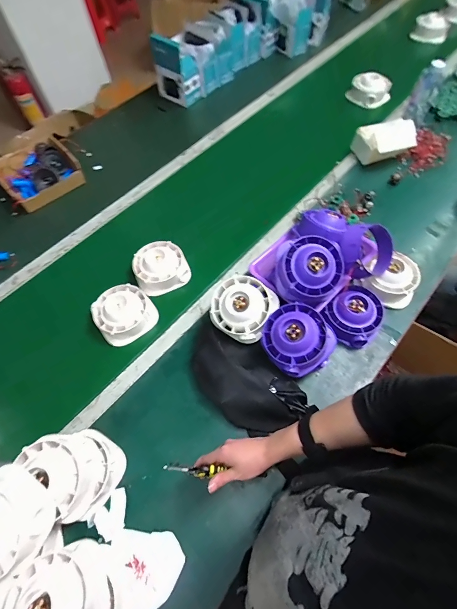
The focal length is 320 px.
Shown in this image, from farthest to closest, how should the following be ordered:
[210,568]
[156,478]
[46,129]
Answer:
[46,129] → [156,478] → [210,568]

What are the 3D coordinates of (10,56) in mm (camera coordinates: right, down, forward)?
(-1262, -1436, 1829)

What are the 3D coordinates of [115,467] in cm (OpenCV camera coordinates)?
(-21.8, 31.5, 61.1)

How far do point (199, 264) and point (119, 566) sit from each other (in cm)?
89.7

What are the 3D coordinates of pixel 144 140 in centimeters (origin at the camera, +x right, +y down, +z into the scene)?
(-29.9, -58.4, 112.6)

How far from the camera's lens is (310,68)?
131.7 cm

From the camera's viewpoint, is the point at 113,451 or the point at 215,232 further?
the point at 215,232

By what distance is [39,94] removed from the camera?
6.637ft

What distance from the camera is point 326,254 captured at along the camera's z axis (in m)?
0.650

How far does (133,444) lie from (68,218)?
0.878 meters

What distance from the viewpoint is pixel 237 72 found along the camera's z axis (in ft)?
4.071

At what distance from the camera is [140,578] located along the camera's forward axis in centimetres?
53.0

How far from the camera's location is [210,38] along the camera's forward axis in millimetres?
1092

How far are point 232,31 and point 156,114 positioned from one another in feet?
1.385

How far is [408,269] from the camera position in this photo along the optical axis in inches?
28.95

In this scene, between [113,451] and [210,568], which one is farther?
[113,451]

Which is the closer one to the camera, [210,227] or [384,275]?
[384,275]

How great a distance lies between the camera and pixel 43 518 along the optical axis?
1.575ft

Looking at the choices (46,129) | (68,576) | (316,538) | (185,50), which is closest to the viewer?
(316,538)

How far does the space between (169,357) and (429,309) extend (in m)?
1.018

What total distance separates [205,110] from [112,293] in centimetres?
85.6

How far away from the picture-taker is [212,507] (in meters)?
0.579

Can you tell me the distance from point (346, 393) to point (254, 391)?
0.202m
